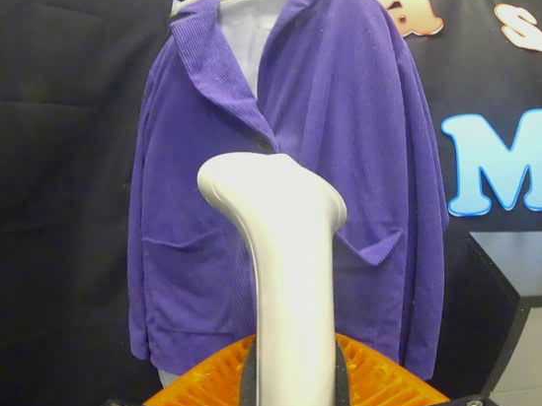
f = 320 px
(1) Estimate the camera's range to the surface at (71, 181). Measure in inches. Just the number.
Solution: 30.3
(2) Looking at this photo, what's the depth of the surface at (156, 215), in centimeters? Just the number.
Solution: 38.1
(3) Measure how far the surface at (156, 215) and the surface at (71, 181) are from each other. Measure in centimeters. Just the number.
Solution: 56.9
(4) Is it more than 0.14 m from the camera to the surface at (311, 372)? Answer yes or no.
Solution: no
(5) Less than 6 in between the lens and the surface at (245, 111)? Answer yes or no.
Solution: no
